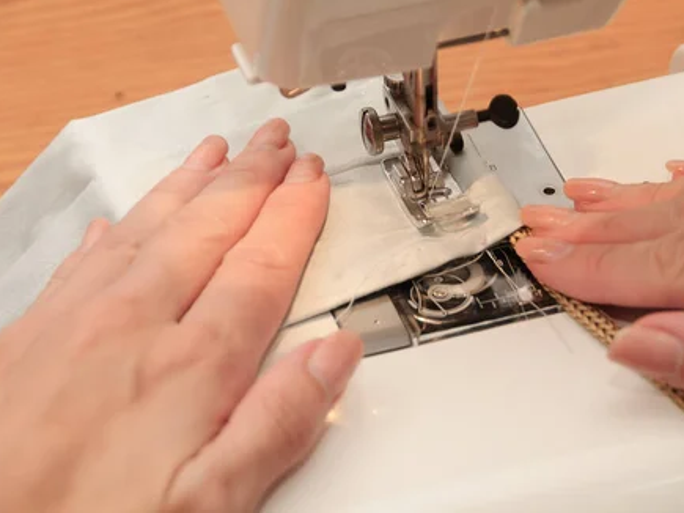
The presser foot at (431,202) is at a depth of 40 centimeters.
